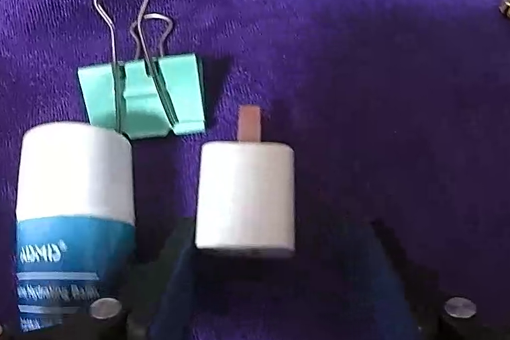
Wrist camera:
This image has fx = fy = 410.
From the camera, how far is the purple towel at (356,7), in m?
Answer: roughly 0.168 m
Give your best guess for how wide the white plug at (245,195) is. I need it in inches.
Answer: roughly 1.0 in
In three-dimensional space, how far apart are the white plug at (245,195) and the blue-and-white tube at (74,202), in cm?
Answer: roughly 4.5 cm
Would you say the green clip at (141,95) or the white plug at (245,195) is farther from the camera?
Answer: the green clip
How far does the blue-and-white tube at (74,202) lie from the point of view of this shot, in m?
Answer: roughly 0.096 m
